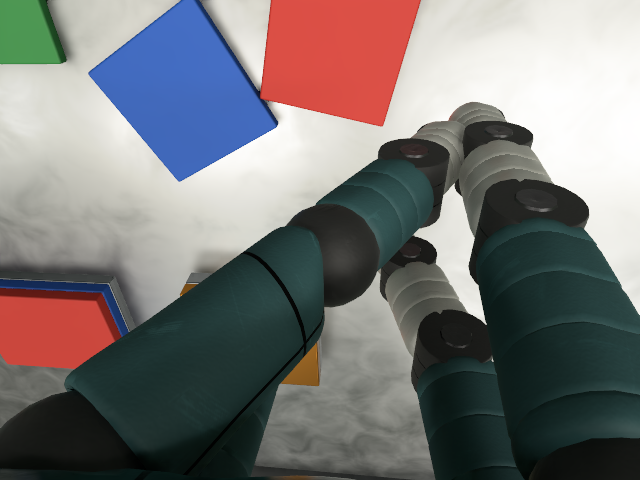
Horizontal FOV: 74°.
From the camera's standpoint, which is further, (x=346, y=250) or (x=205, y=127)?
(x=205, y=127)

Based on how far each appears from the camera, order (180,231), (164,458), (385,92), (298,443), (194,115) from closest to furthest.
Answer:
(164,458), (385,92), (194,115), (180,231), (298,443)

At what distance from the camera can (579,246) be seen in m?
0.07

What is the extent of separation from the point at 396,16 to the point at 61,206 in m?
0.36

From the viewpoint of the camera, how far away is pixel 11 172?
411mm

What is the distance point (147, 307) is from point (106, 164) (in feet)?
0.61

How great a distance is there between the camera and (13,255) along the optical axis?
0.48 meters

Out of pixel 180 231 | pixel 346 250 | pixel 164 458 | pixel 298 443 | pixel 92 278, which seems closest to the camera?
pixel 164 458

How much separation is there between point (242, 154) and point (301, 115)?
65 millimetres

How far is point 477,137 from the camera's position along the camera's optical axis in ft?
0.34

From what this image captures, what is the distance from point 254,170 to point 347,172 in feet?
0.27

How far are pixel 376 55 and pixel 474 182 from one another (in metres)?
0.25

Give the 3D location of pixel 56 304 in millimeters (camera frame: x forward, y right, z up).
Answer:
(454, -280, -69)

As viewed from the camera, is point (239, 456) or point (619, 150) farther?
point (619, 150)

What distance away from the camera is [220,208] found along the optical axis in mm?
411

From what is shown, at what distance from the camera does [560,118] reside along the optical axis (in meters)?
0.33

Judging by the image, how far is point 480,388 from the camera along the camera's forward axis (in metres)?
0.09

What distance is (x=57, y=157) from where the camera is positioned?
0.40 metres

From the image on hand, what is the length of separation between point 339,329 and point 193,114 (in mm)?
282

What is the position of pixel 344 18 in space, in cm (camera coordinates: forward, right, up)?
(29.5, 1.7, 15.3)

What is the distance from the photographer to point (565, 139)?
33.9 centimetres

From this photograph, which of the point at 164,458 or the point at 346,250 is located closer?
the point at 164,458

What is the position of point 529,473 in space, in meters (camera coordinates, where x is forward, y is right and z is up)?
(0.050, 0.024, -0.027)
